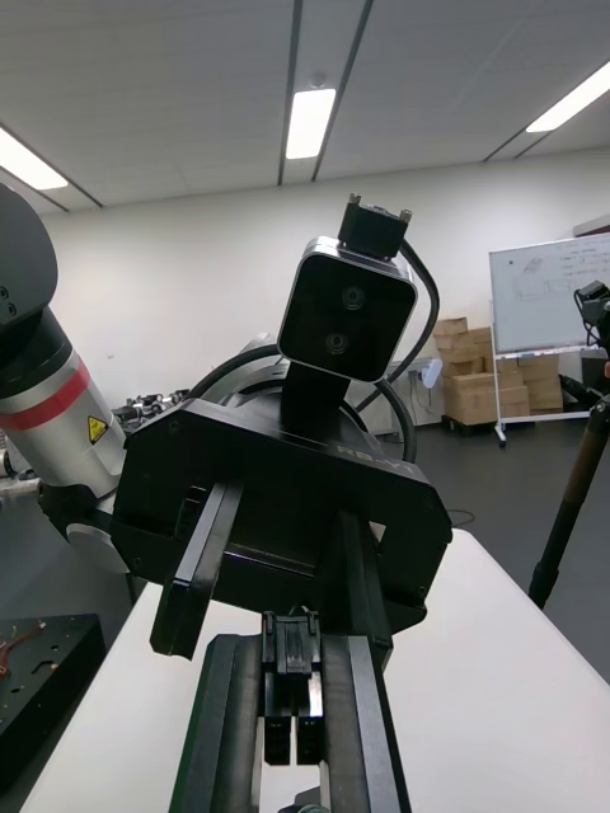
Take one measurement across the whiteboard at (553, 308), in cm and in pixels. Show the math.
Actual span ≈ 84.8 cm
Edge pixels: (547, 242), (558, 346)
Span in pixels = √((558 − 547)² + (346 − 242)²) = 105 px
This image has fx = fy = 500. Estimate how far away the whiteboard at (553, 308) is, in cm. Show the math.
Depth = focal length × actual span / span in pixels = 500 × 84.8 / 105 = 403.8 cm
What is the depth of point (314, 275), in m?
0.17
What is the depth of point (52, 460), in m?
0.43
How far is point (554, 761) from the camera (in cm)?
53.3
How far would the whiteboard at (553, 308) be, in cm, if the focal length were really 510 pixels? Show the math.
Depth = focal length × actual span / span in pixels = 510 × 84.8 / 105 = 411.9 cm
